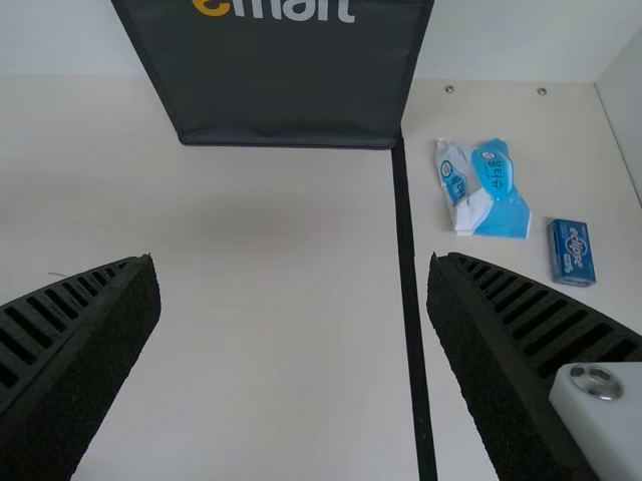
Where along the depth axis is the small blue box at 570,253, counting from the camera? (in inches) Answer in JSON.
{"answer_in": 17.9}
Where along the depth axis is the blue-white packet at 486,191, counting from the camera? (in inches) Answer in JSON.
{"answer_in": 17.3}
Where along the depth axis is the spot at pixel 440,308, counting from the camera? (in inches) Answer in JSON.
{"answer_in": 4.2}
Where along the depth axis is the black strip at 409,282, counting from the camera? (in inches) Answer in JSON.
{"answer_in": 17.9}
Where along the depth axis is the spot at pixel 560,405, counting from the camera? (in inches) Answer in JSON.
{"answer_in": 2.4}
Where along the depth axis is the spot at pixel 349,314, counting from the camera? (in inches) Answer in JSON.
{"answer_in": 17.3}
